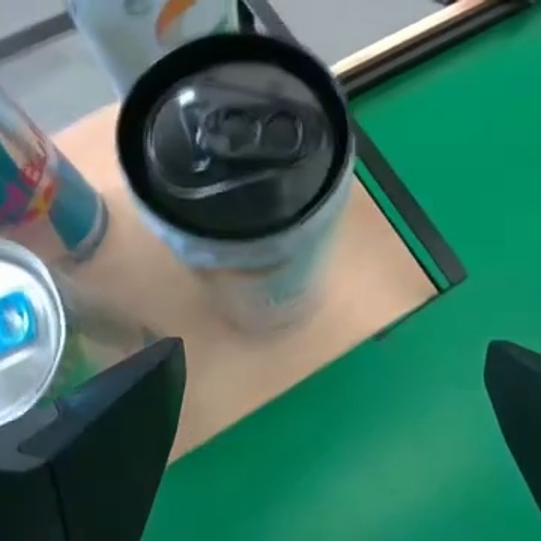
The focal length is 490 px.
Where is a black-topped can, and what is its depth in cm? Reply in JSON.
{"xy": [236, 142], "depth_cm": 11.1}
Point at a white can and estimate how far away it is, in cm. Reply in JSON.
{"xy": [132, 29], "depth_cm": 15.1}
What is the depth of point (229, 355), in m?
0.254
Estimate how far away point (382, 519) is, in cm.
36.4
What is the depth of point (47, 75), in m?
1.467
